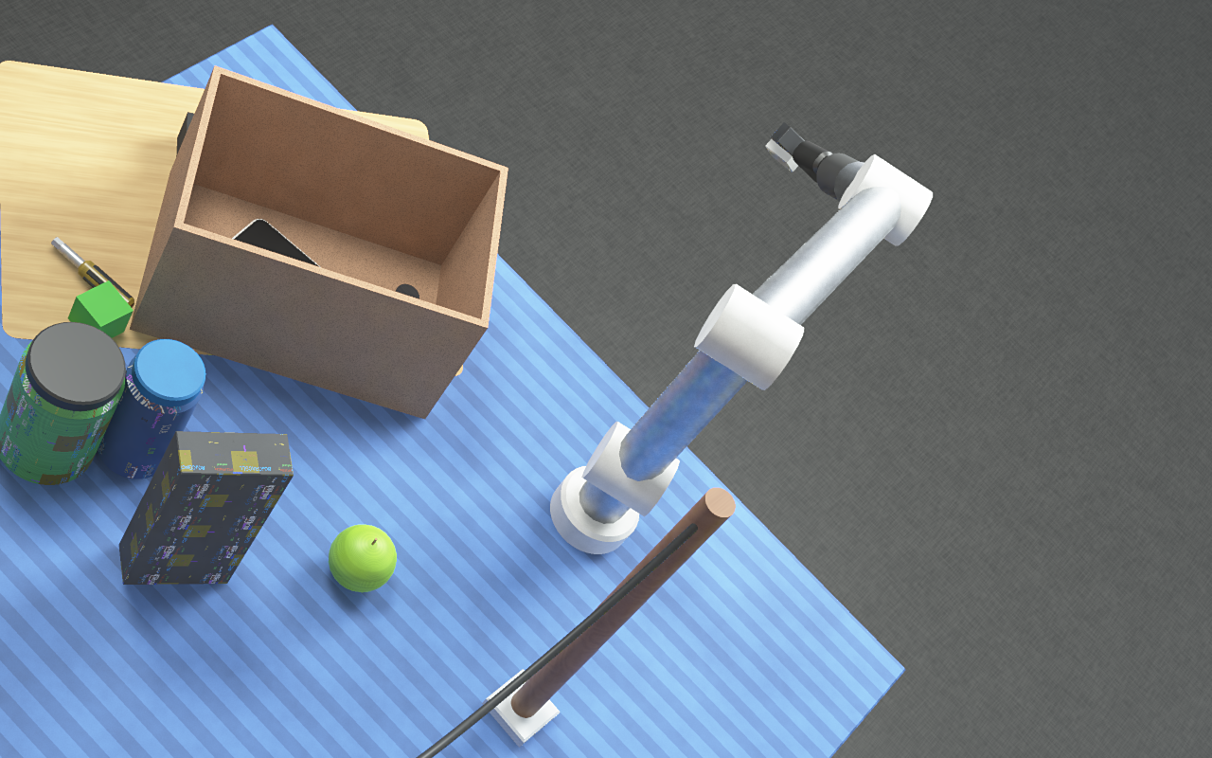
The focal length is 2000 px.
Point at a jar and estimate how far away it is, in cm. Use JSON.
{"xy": [152, 407], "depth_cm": 171.6}
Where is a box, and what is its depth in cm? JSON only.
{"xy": [204, 507], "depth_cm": 166.2}
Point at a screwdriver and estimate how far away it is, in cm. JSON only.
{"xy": [90, 270], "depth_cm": 189.2}
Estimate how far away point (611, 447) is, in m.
1.90
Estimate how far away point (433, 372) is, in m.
1.92
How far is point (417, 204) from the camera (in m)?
2.02
